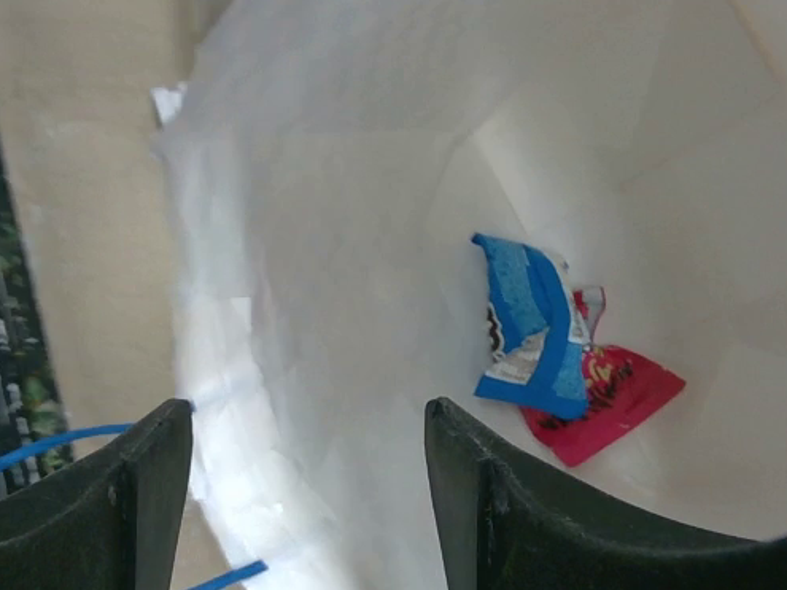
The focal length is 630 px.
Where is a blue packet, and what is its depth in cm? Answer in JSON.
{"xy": [522, 323], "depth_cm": 36.5}
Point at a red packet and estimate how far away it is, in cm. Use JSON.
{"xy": [620, 399], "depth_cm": 37.2}
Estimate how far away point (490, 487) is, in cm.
9.5
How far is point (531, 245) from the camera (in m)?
0.406
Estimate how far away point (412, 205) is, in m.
0.399
